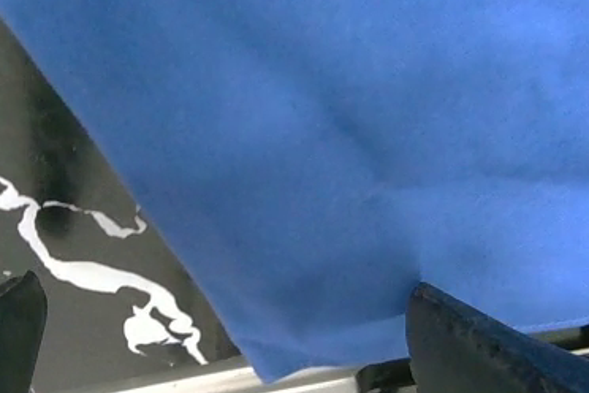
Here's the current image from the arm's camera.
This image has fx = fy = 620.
Looking at this photo, what's the depth of the cloth at (372, 64) (meters)? No need to be exact. Answer in a sentence.
Looking through the camera, the cloth at (372, 64) is about 0.11 m away.
In the left-right direction, how far is the cloth at (372, 64) from the fingers (meters)? No need to be exact. Answer in a sentence.
Laterally, the cloth at (372, 64) lies away from the gripper tips by 0.03 m right.
